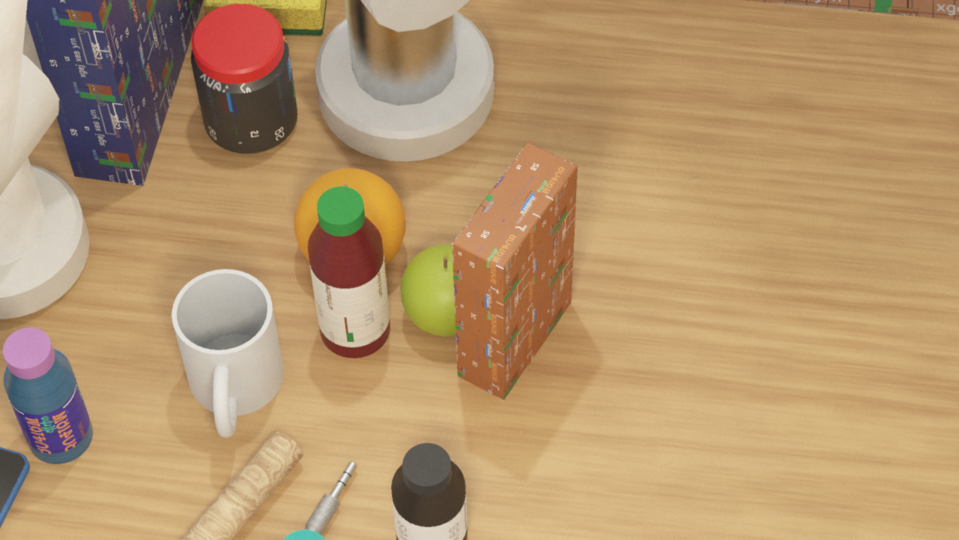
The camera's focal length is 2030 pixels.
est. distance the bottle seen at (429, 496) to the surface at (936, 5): 4.5 feet
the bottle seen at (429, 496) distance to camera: 4.1 feet
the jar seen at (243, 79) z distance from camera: 4.7 feet
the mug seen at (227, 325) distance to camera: 4.6 feet
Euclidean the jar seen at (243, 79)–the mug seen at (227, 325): 0.6 feet
